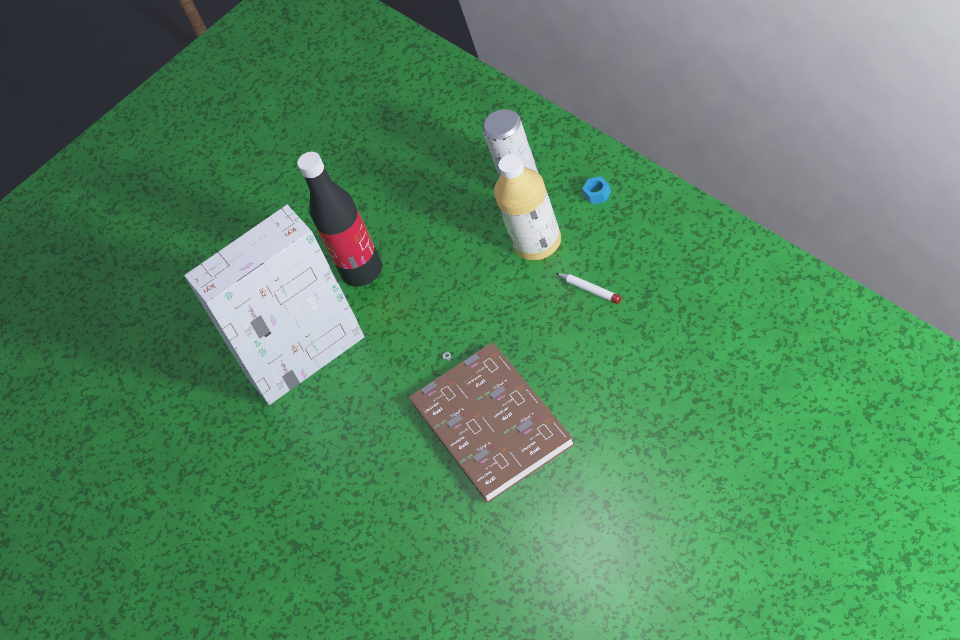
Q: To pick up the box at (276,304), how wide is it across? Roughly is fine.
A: 16 centimeters.
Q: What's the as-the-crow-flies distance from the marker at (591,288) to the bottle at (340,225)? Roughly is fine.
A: 34 centimeters.
